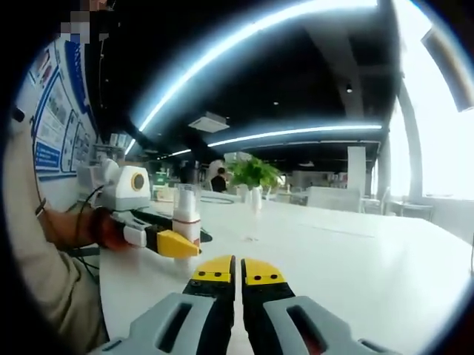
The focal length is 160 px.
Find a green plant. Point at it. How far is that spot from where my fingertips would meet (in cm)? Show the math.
Where the fingertips would meet: at (256, 246), depth ≈ 12.8 cm
Green plant: at (252, 173), depth ≈ 97.9 cm
Ahead = object depth - fingertip depth = 97.9 - 12.8 = 85.1 cm
Right of the fingertips ≈ 4.9 cm
Down from the fingertips ≈ -11.1 cm
Distance = √(ahead² + right² + down²) = √(85.1² + 4.9² + (-11.1)²) = 86.0 cm
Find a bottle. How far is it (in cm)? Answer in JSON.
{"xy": [187, 218], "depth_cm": 16.5}
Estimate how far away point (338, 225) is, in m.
0.526
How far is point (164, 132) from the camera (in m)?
4.593
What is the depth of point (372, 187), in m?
4.100
